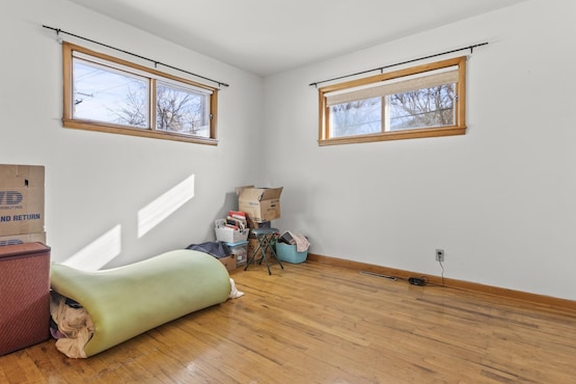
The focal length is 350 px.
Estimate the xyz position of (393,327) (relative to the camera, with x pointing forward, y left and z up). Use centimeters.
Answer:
(256, -77, -98)

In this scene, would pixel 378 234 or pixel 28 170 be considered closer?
pixel 28 170

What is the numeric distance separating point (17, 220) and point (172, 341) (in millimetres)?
1356

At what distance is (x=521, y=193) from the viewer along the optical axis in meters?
3.03

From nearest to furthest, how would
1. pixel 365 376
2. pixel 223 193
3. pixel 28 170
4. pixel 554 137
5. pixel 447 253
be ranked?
pixel 365 376 → pixel 28 170 → pixel 554 137 → pixel 447 253 → pixel 223 193

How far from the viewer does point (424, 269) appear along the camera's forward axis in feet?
11.6

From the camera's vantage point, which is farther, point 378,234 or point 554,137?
point 378,234

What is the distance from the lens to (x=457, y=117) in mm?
3364

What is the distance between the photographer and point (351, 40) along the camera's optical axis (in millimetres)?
3685

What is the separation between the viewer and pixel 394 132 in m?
3.69

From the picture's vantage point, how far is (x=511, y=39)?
3048mm

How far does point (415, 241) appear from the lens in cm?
359

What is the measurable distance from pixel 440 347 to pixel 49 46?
3.69 m

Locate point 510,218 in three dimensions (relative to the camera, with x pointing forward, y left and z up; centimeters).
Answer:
(309, -195, -23)

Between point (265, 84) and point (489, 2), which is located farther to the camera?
point (265, 84)

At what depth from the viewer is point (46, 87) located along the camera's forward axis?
9.11ft

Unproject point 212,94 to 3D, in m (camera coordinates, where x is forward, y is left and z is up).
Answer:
(4.21, 0.92, 1.18)

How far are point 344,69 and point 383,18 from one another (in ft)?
2.98

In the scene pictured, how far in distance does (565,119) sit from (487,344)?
6.25 ft

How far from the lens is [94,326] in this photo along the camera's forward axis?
6.96 ft

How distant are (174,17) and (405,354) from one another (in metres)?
3.31

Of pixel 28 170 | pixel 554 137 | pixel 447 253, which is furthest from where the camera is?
pixel 447 253

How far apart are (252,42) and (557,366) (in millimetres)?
3663
